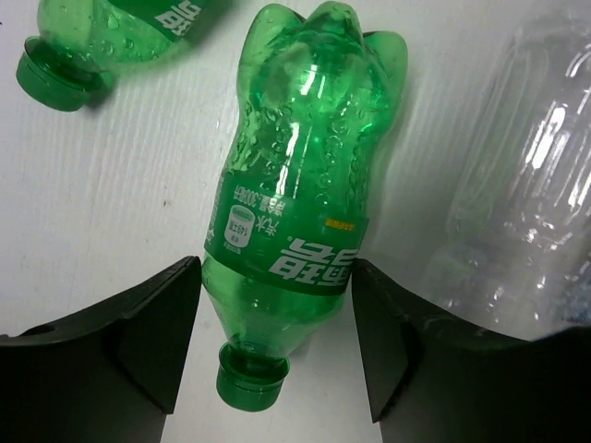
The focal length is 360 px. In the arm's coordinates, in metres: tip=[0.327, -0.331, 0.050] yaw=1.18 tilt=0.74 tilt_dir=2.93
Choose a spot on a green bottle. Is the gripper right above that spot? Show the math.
Green bottle: at (300, 185)
Going straight down, the gripper lands at: (275, 265)
Gap right in the picture ≈ 0.013 m
Gap up in the picture ≈ 0.034 m
Picture right, in the arm's axes = (cos(yaw), sin(yaw)) = (cos(1.18), sin(1.18)) = (0.381, 0.925)
Picture up, in the arm's axes = (-sin(yaw), cos(yaw)) = (-0.925, 0.381)
Move = gap right · picture right + gap up · picture up = 0.013 · (0.381, 0.925) + 0.034 · (-0.925, 0.381) = (-0.026, 0.025) m
Target = tip + move = (0.327, -0.331) + (-0.026, 0.025) = (0.301, -0.306) m
Distance to move = √((-0.026)² + 0.025²) = 0.036 m
Lined up (within 0.02 m)? 0.036 ≥ 0.02, so no
